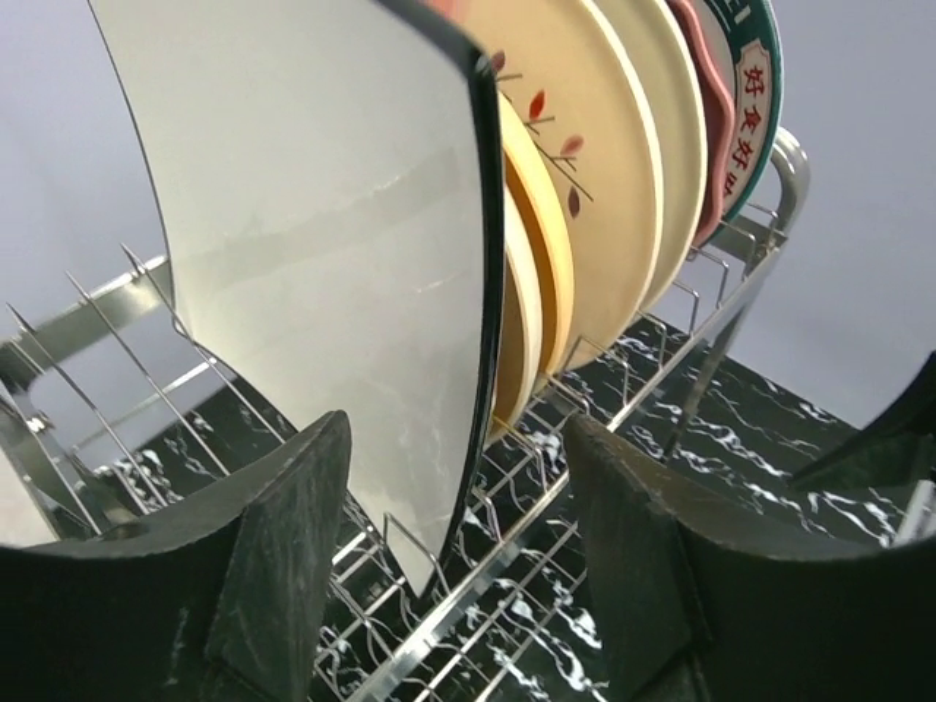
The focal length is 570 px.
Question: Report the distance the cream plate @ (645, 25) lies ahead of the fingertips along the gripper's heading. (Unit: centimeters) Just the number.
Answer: 15.3

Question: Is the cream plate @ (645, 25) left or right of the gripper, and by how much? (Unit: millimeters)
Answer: 68 right

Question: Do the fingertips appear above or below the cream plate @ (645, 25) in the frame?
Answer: below

